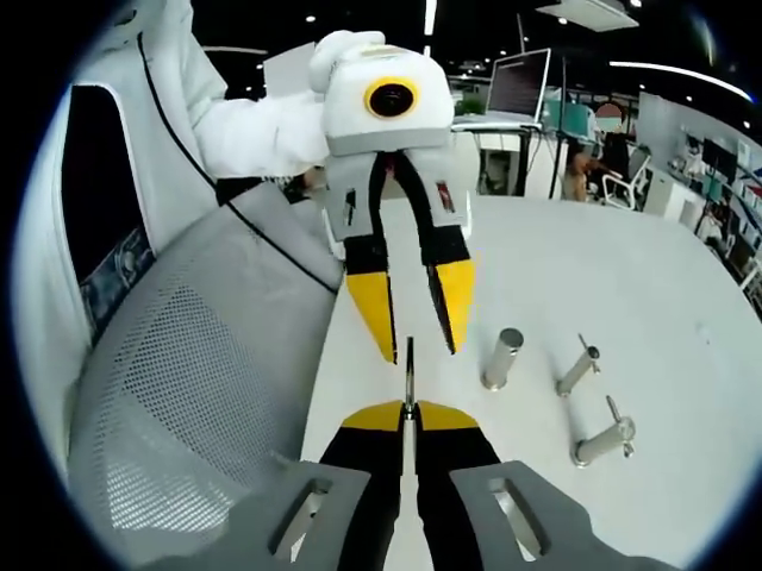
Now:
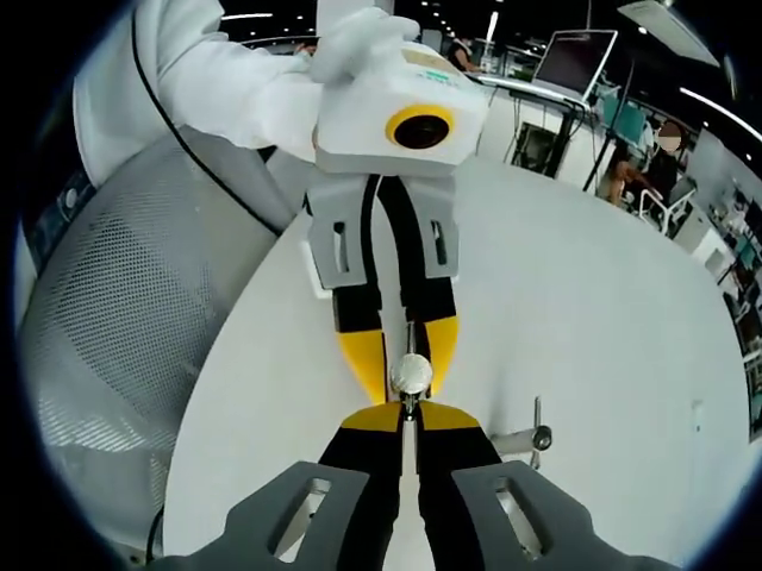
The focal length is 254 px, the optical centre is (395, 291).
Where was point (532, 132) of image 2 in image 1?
[491, 155]
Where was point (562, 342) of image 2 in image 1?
[577, 312]
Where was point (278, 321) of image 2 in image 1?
[373, 354]
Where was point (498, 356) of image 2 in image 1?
[540, 332]
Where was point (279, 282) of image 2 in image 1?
[359, 325]
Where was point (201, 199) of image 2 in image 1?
[269, 265]
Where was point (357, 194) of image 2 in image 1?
moved
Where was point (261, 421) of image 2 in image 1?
hidden
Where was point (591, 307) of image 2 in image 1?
[588, 284]
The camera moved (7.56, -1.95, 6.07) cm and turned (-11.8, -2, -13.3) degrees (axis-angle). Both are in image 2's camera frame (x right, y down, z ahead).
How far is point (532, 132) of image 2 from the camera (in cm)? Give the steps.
Same point in image 1: (491, 155)
Lens distortion: too large to triangulate
Estimated depth ≈ 171.4 cm
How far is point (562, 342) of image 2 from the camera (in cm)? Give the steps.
Same point in image 1: (577, 312)
Lens distortion: too large to triangulate
Estimated depth ≈ 18.9 cm
